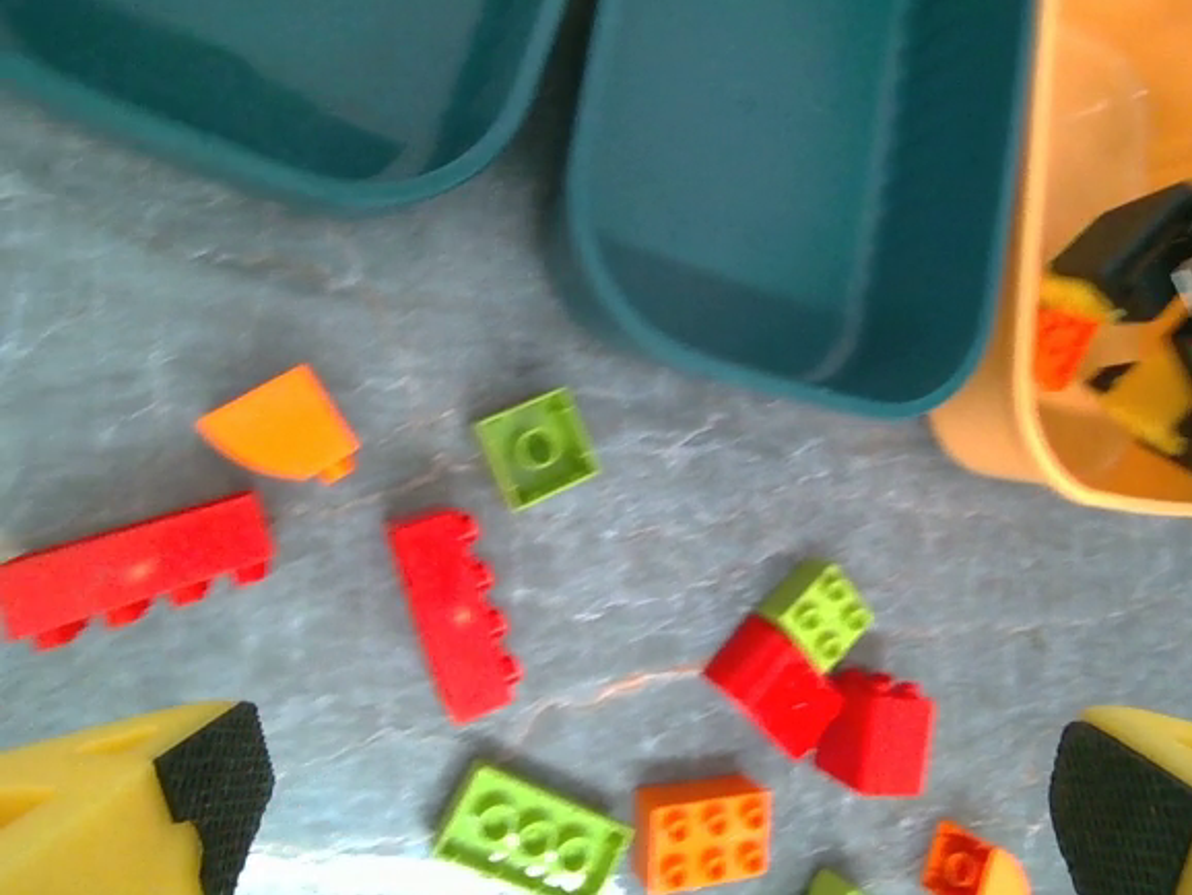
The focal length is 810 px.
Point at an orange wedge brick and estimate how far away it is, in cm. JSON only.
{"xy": [281, 429], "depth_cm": 22.6}
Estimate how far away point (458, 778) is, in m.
0.28
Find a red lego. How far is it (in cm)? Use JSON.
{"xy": [757, 669], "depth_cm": 30.9}
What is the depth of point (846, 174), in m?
0.34
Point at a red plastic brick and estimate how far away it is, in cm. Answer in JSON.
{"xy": [460, 627], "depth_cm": 24.7}
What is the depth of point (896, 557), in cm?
35.7
